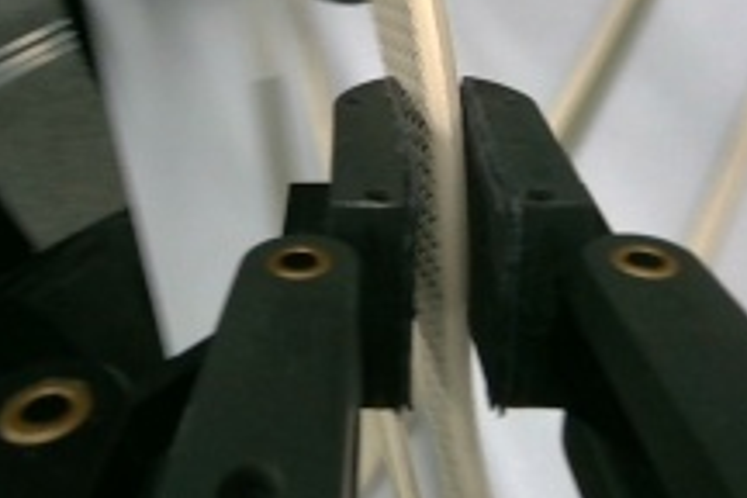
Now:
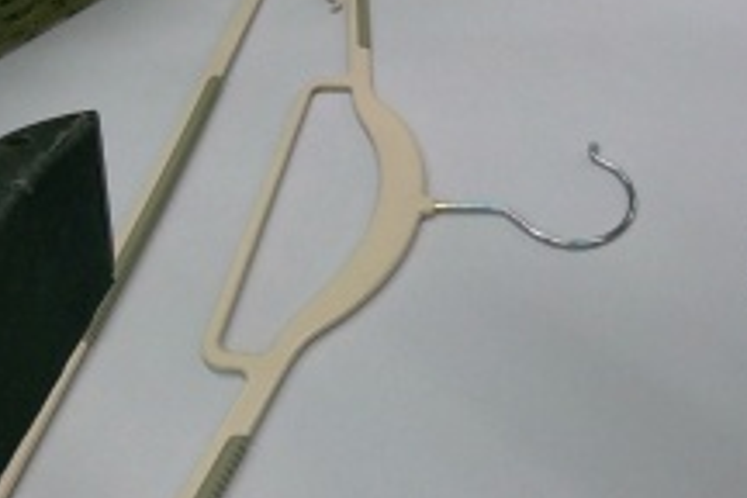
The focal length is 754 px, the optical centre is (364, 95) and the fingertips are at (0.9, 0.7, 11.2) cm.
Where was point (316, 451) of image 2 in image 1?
out of view
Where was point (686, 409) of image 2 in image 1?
out of view
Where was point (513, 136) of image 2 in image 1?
out of view
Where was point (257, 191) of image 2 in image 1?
[716, 164]
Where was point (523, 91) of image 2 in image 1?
out of view
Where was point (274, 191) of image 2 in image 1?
out of view
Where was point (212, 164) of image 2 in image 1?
[646, 101]
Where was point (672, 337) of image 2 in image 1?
out of view
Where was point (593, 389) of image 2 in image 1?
out of view
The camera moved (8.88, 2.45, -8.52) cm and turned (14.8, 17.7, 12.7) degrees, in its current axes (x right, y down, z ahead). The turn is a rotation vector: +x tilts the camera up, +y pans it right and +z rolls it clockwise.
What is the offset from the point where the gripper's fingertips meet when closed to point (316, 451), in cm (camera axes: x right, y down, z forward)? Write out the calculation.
Same point in image 1: out of view, so can't triangulate
Depth ~ 23.4 cm
Right of the camera = (x - centre x) * depth / focal length = (316 - 364) * 23.4 / 754 = -1.5 cm
Down from the camera = (y - centre y) * depth / focal length = (451 - 95) * 23.4 / 754 = 11.0 cm
Offset = (right, down, depth) - fingertips = (-1.5, 11.0, 23.4) - (0.9, 0.7, 11.2) = (-2.4, 10.3, 12.2) cm
If I closed now, would that point be between the fingertips? no
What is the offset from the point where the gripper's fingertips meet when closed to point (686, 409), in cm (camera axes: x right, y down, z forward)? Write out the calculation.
Same point in image 1: out of view, so can't triangulate
Depth ~ 22.4 cm
Right of the camera = (x - centre x) * depth / focal length = (686 - 364) * 22.4 / 754 = 9.6 cm
Down from the camera = (y - centre y) * depth / focal length = (409 - 95) * 22.4 / 754 = 9.3 cm
Offset = (right, down, depth) - fingertips = (9.6, 9.3, 22.4) - (0.9, 0.7, 11.2) = (8.7, 8.6, 11.2) cm
If I closed now, would that point be between the fingertips? no
